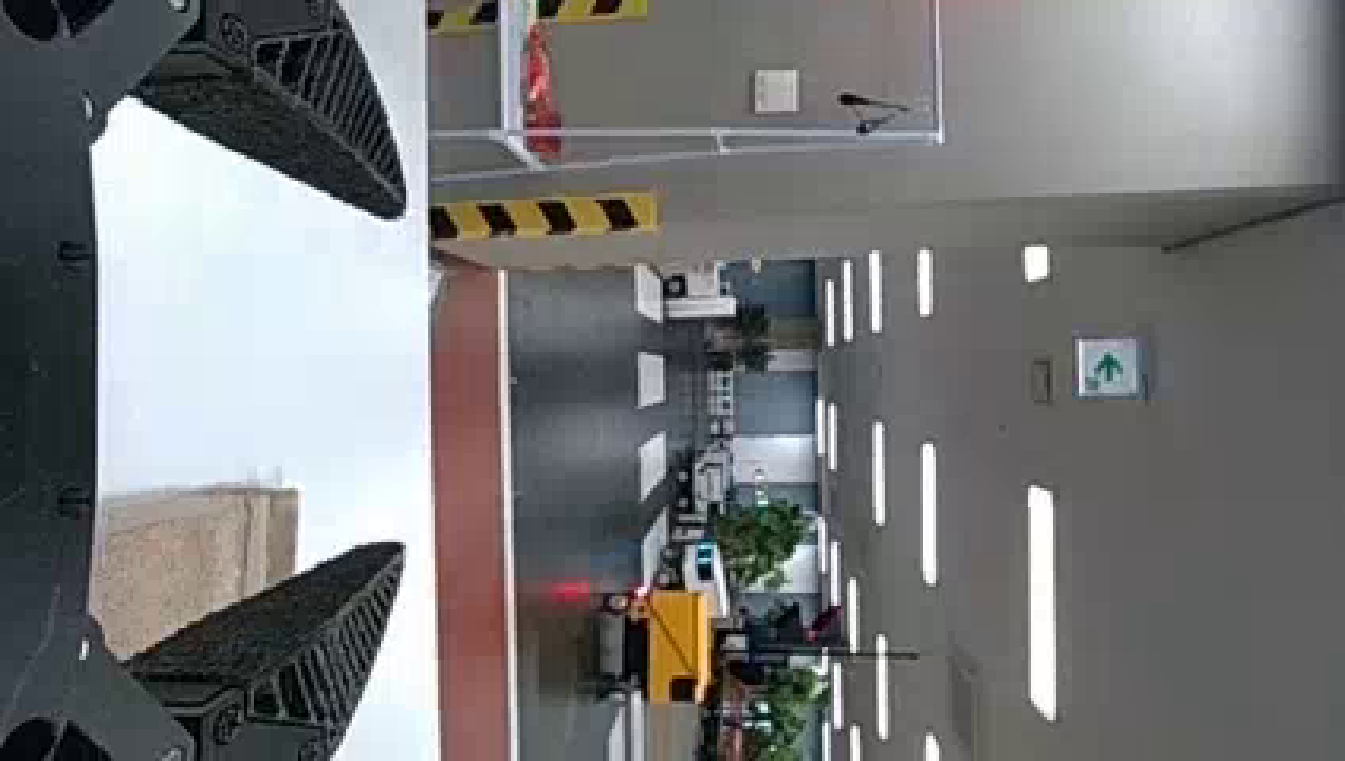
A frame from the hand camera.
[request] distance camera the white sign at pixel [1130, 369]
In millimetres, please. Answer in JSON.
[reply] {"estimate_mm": 2752}
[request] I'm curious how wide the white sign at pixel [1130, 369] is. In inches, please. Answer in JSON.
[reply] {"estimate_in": 9.6}
